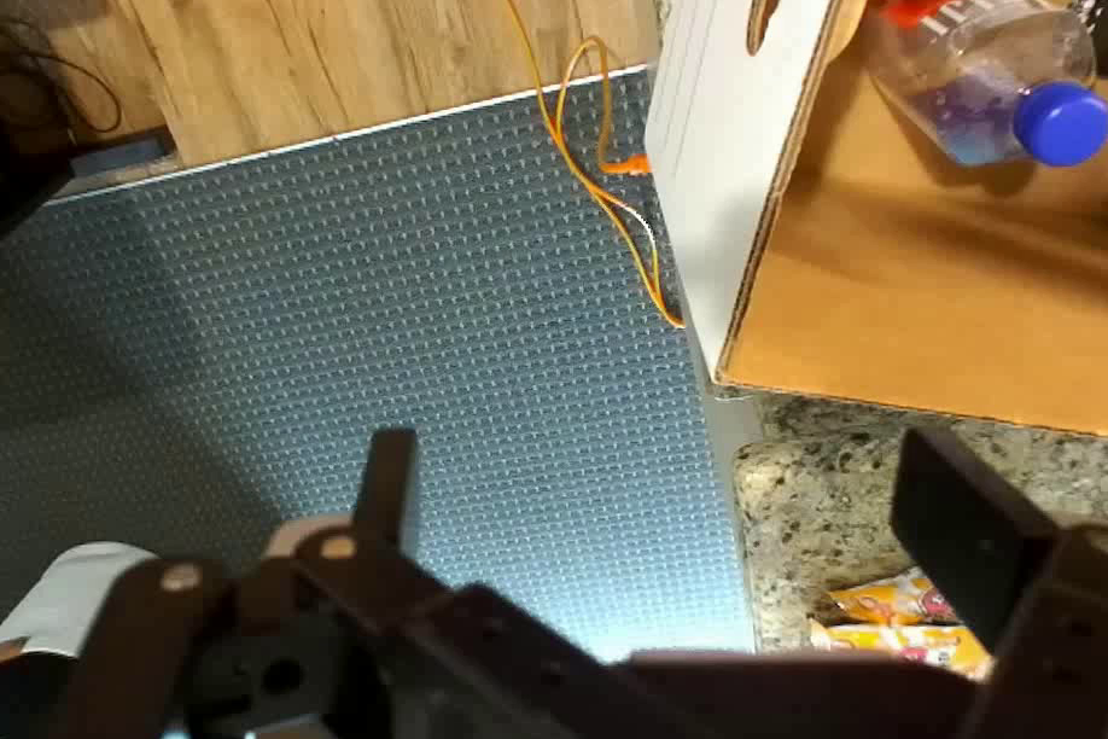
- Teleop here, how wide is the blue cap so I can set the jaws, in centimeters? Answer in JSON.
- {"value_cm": 3.5}
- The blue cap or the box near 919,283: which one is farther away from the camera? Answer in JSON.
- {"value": "box"}
